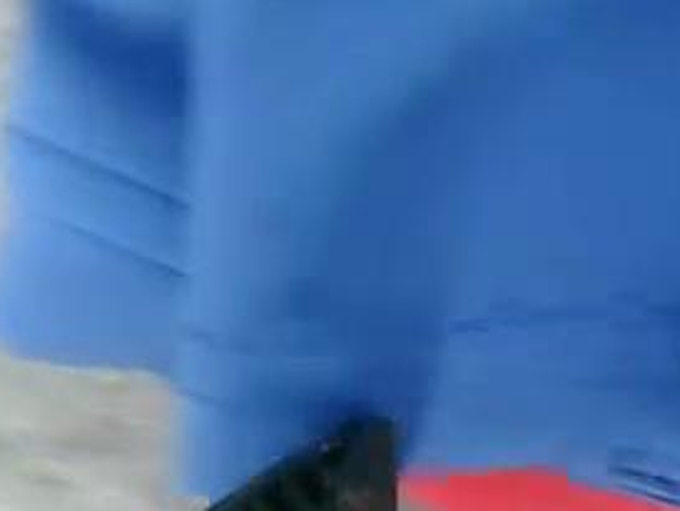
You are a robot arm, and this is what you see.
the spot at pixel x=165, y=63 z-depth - 13 centimetres
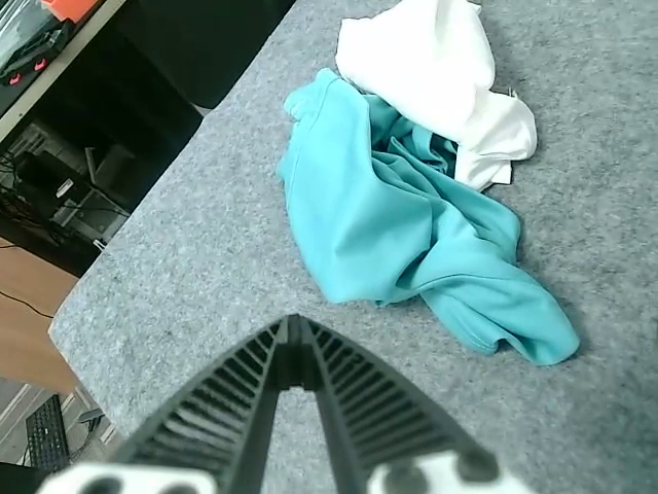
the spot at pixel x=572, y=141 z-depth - 29 centimetres
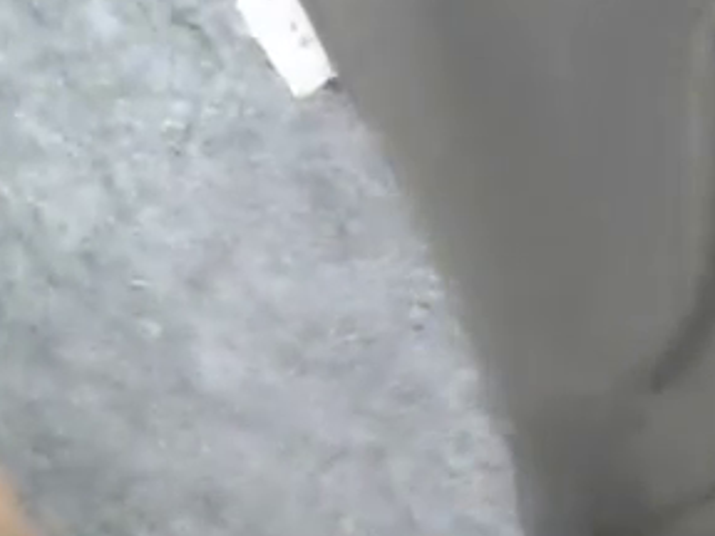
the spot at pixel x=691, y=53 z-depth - 13 centimetres
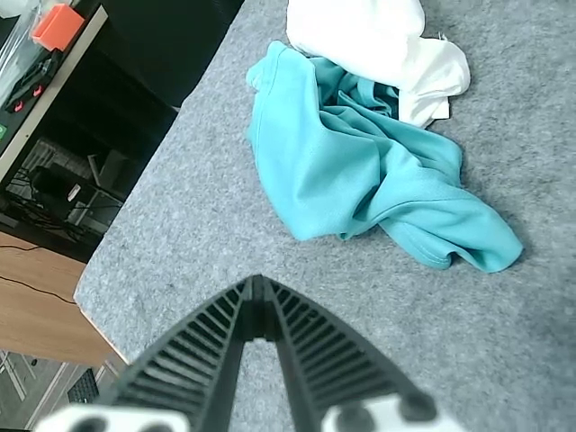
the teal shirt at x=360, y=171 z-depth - 24 centimetres
